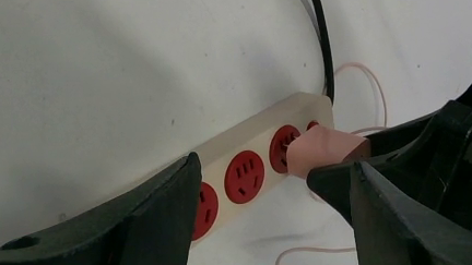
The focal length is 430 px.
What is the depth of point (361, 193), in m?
0.129
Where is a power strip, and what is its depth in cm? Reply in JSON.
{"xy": [243, 160], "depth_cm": 28.6}
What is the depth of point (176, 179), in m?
0.120
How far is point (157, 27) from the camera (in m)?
0.257
